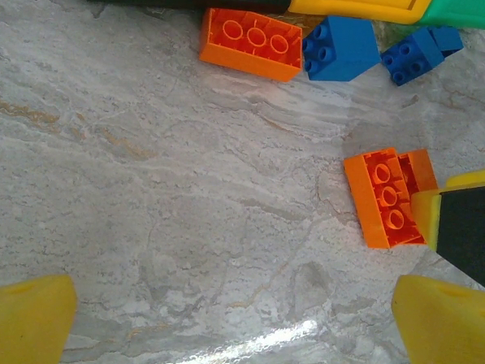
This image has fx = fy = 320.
Question: Which is horizontally closer to the image's right edge, the larger blue plastic brick seen at (339, 49) or the smaller blue plastic brick seen at (415, 55)?
Answer: The smaller blue plastic brick.

Question: A point one quarter of the way from the orange-red rectangular plastic brick seen at (254, 43) toward the larger blue plastic brick seen at (339, 49) lies on which side of the orange-red rectangular plastic brick seen at (254, 43), right or left?
Answer: Right.

Question: Which side of the orange-red rectangular plastic brick seen at (254, 43), left or right in the camera view, faces away from the smaller blue plastic brick seen at (415, 55)?
Answer: Left.

